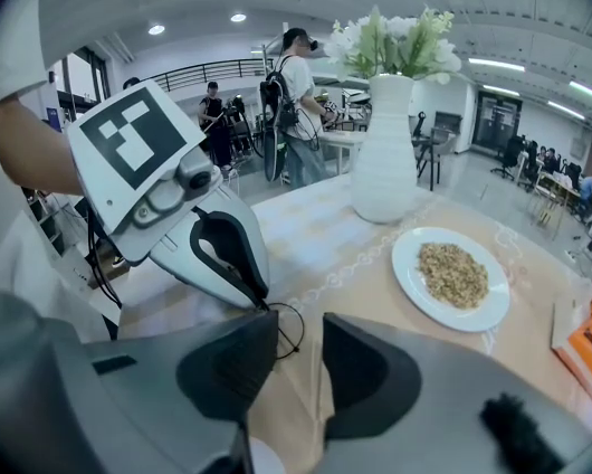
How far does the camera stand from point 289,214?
0.300 meters

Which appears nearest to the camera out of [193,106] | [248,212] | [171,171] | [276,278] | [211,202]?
[171,171]

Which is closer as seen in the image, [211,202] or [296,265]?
[211,202]

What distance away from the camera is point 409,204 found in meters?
0.214

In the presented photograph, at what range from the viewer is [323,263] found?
20.1 cm

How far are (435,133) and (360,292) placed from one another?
5842 millimetres

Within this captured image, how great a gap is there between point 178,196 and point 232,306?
12.3 centimetres

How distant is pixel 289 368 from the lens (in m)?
0.117

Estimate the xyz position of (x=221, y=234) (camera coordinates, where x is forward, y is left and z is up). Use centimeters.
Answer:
(16.2, 7.5, 0.2)

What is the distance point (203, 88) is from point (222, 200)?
19.086 feet

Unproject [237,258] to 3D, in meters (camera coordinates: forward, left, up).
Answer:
(0.169, 0.061, -0.023)

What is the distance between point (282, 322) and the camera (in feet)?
0.493

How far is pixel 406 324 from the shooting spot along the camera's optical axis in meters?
0.127

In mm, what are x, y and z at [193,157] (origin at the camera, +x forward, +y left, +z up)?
(105, 75, 57)

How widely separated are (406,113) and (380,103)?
3.6cm

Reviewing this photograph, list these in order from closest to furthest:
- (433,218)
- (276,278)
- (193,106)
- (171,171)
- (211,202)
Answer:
(171,171) → (211,202) → (276,278) → (433,218) → (193,106)

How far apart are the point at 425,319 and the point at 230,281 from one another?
18.2 cm

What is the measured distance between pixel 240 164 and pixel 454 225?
3.287 m

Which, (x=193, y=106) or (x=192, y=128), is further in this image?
(x=193, y=106)

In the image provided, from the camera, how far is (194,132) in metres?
0.103

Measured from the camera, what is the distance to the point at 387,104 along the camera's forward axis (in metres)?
0.153

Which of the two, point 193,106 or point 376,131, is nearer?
point 376,131

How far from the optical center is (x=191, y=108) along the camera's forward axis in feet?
11.774
